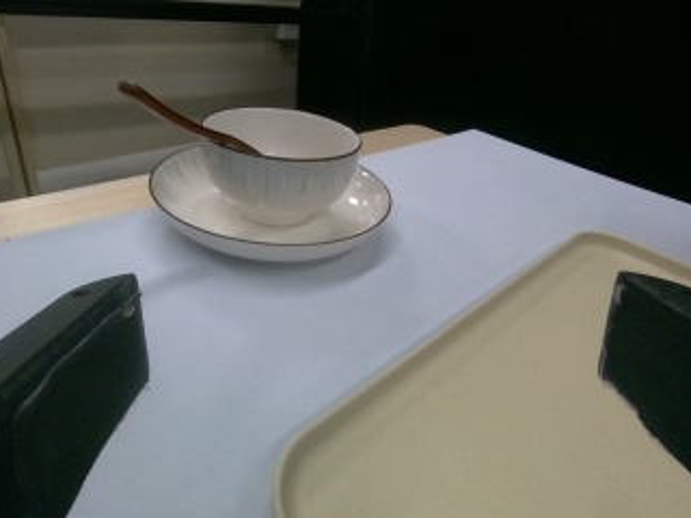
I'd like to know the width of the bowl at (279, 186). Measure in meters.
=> 0.100
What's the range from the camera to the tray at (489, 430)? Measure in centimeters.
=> 22.2
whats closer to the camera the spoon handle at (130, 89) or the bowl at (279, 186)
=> spoon handle
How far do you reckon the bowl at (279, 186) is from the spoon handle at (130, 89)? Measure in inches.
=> 4.1
